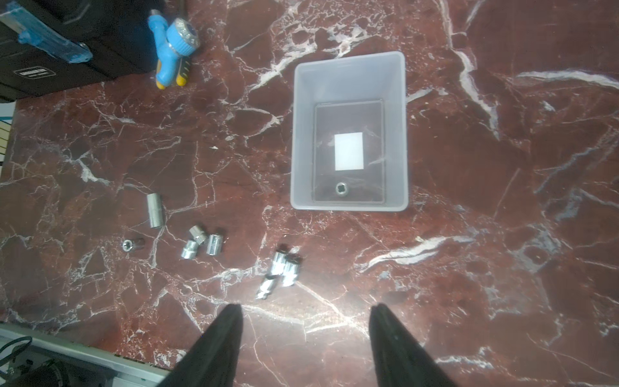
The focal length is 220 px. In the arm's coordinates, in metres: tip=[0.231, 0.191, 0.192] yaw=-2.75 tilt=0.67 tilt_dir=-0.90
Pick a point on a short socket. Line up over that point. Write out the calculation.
Short socket: at (196, 231)
Going straight down, the gripper lands at: (336, 262)
Offset right in the picture: about -0.191 m
Offset up in the picture: about 0.035 m
Picture right, in the arm's axes = (cos(yaw), sin(yaw)) = (cos(-2.75), sin(-2.75)) = (-0.924, -0.382)
Picture up, in the arm's axes = (-sin(yaw), cos(yaw)) = (0.382, -0.924)
Move = offset right * picture right + offset up * picture up = -0.191 * (-0.924, -0.382) + 0.035 * (0.382, -0.924) = (0.190, 0.041) m
New position = tip + move = (0.231, 0.191) + (0.190, 0.041) = (0.421, 0.232) m
Length of the move = sqrt(0.190^2 + 0.041^2) = 0.194 m
Lined up to begin with (within 0.02 m)? 0.194 >= 0.02, so no
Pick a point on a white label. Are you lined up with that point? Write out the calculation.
White label: at (349, 141)
Going straight down, the gripper lands at: (336, 262)
Offset right in the picture: about 0.020 m
Offset up in the picture: about 0.142 m
Picture right, in the arm's axes = (cos(yaw), sin(yaw)) = (cos(-2.75), sin(-2.75)) = (-0.924, -0.382)
Picture up, in the arm's axes = (-sin(yaw), cos(yaw)) = (0.382, -0.924)
Move = offset right * picture right + offset up * picture up = 0.020 * (-0.924, -0.382) + 0.142 * (0.382, -0.924) = (0.036, -0.139) m
New position = tip + move = (0.231, 0.191) + (0.036, -0.139) = (0.267, 0.052) m
Length of the move = sqrt(0.036^2 + (-0.139)^2) = 0.144 m
Lined up (within 0.02 m)? 0.144 >= 0.02, so no
